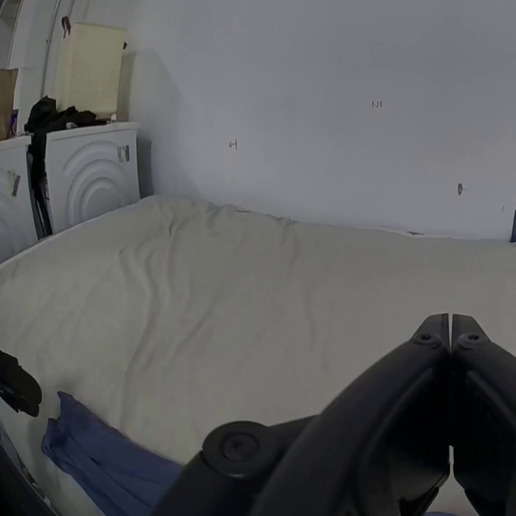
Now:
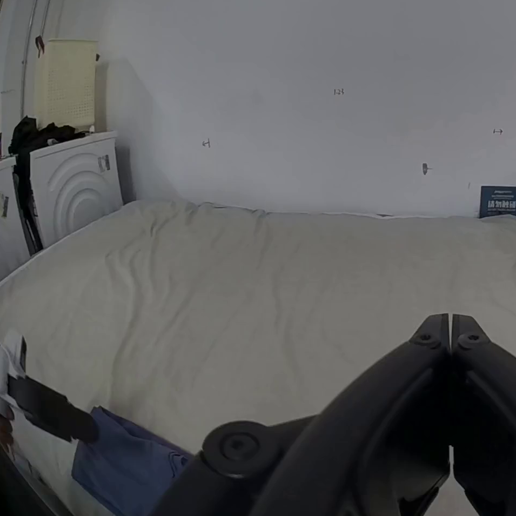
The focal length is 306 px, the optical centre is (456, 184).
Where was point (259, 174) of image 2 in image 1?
[287, 181]
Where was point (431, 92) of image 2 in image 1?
[472, 111]
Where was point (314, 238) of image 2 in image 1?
[345, 252]
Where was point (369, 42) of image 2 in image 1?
[411, 56]
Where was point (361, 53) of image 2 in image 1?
[402, 67]
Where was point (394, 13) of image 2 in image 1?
[438, 28]
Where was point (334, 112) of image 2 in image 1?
[370, 125]
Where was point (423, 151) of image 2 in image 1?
[459, 170]
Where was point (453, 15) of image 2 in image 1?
[496, 36]
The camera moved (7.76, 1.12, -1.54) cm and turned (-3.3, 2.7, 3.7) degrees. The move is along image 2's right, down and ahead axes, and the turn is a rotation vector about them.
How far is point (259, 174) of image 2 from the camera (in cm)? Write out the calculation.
Match in image 1: (287, 181)
Lens distortion: too large to triangulate
Depth ≈ 110.6 cm
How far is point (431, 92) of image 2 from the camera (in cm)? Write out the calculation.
Match in image 1: (472, 111)
Lens distortion: small
Without the rotation = (472, 111) rotated by (3.3, -2.7, -3.7) degrees = (452, 92)
Shift in x = 452 - 431 = 21 px
Pixels from centre = 452 - 456 = -4 px
Depth = (focal length · move right - pixels from centre · move ahead) / shift = (306 · 7.76 - (-4) · (-1.54)) / 21 = (2374.56 - 6.16) / 21 = 2368.4 / 21 = 112.8 cm
